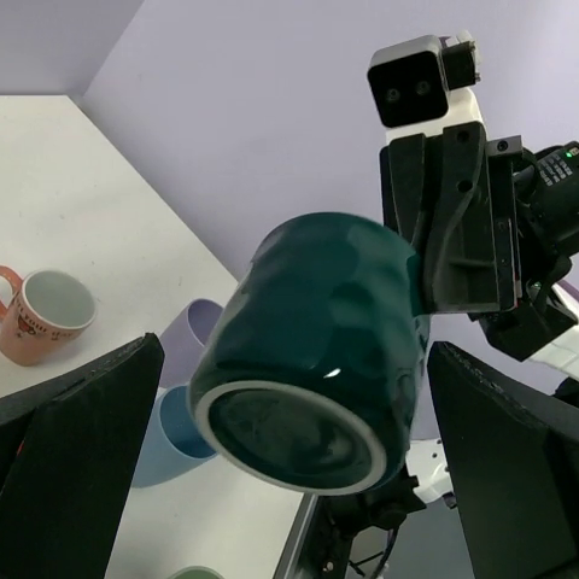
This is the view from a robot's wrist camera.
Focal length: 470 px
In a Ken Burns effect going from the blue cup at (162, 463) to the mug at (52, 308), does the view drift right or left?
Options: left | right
left
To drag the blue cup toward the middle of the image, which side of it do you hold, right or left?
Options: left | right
right
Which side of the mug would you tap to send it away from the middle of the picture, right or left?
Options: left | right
right
